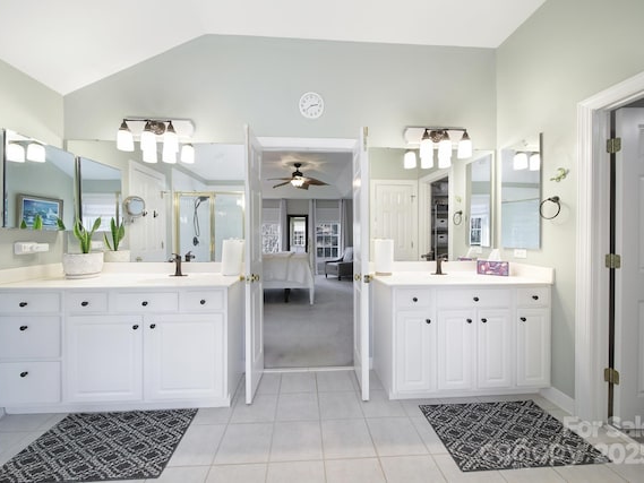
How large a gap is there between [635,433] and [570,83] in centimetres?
231

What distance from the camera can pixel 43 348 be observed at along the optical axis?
210 centimetres

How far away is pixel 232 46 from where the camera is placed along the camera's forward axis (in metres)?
2.77

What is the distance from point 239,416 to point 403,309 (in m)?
1.36

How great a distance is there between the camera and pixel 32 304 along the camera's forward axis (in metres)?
2.08

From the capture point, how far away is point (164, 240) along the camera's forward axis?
2831mm

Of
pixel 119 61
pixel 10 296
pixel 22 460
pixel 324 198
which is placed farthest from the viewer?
pixel 324 198

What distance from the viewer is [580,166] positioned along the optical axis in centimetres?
210

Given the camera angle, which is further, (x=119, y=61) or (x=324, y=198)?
(x=324, y=198)

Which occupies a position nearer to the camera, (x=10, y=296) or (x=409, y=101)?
(x=10, y=296)

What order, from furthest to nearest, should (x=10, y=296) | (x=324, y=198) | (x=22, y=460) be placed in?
(x=324, y=198), (x=10, y=296), (x=22, y=460)

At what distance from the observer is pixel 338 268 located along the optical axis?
8.52 meters

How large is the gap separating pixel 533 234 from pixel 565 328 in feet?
2.38

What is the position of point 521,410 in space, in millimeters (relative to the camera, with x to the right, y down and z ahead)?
(1410, 1194, 2257)

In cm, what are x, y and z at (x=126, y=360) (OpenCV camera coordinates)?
(-135, 82, 215)

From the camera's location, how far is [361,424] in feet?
6.77

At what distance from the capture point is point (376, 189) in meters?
2.97

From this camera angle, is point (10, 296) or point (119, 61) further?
point (119, 61)

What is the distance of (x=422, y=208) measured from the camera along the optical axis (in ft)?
9.94

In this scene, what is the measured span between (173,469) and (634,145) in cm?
328

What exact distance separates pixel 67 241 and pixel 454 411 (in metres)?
3.37

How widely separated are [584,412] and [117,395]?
3123mm

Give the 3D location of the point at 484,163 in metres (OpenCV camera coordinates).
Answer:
(1.54, -0.74, 3.00)
